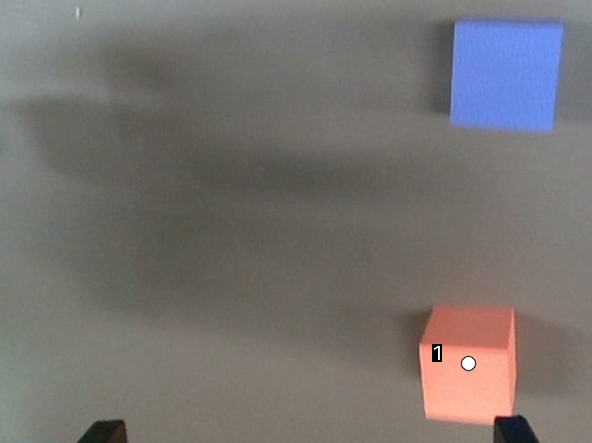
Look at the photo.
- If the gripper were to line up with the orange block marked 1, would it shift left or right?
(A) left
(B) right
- B
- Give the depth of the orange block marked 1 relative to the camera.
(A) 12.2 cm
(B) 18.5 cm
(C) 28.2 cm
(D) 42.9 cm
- D
